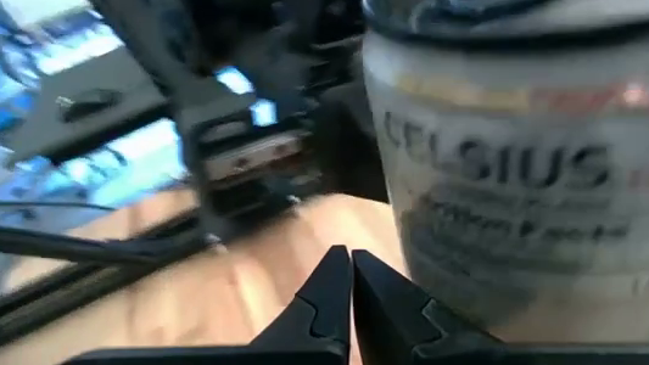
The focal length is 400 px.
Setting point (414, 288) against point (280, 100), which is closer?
point (414, 288)

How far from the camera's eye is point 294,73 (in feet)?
0.649

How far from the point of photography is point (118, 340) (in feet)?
1.356

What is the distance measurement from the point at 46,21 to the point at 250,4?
9.950 ft

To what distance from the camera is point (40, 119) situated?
853mm

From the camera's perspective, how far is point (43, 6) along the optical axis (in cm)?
249.3

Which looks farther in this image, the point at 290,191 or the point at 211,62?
the point at 290,191

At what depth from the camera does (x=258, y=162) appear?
187 millimetres

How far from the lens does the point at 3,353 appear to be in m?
0.442

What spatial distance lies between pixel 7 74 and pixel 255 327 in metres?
3.028

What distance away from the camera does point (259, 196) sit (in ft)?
0.662

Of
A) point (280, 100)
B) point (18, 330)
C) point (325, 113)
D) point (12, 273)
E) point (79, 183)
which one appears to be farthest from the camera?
point (79, 183)

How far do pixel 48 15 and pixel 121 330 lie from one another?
288.0 centimetres

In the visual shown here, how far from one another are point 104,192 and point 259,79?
8.512 ft

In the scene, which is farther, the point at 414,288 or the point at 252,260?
the point at 252,260

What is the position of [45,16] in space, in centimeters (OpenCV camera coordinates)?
(-178.2, -106.1, 252.2)

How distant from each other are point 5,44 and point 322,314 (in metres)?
3.322

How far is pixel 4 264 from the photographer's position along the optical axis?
0.576 metres

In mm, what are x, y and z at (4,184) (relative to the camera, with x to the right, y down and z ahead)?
(-2155, 12, 2619)

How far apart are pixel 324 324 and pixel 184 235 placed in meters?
0.464

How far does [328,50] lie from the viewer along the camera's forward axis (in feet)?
0.640

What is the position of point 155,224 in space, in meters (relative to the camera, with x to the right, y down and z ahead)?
(-0.228, 0.057, 0.528)

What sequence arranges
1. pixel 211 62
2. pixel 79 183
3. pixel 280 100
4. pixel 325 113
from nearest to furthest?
pixel 325 113, pixel 280 100, pixel 211 62, pixel 79 183
